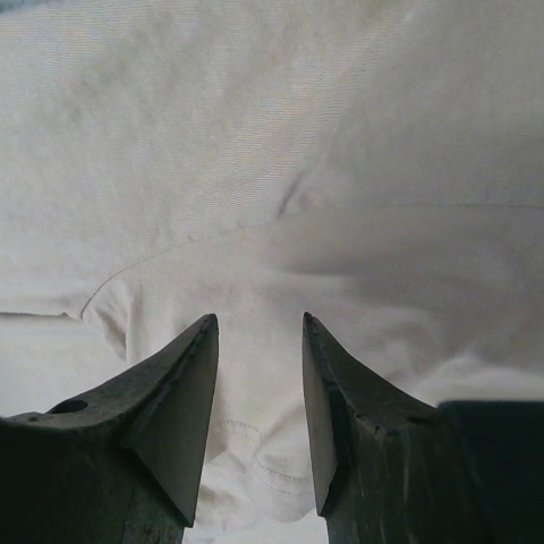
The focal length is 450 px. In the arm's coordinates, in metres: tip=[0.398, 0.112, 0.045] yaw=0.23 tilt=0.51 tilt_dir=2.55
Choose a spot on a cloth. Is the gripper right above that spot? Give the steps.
Cloth: pixel (399, 170)
Where the gripper would land: (289, 281)
Gap right in the image ≈ 0.037 m
Gap up in the image ≈ 0.048 m
Image right, in the arm's axes = (cos(yaw), sin(yaw)) = (cos(0.23), sin(0.23)) = (0.974, 0.228)
Image up, in the arm's axes = (-sin(yaw), cos(yaw)) = (-0.228, 0.974)
Move = gap right × image right + gap up × image up = 0.037 × (0.974, 0.228) + 0.048 × (-0.228, 0.974) = (0.025, 0.055) m
Goal = tip + move = (0.398, 0.112) + (0.025, 0.055) = (0.423, 0.167) m
Distance to move = √(0.025² + 0.055²) = 0.060 m
Lined up (within 0.02 m)? 0.060 ≥ 0.02, so no
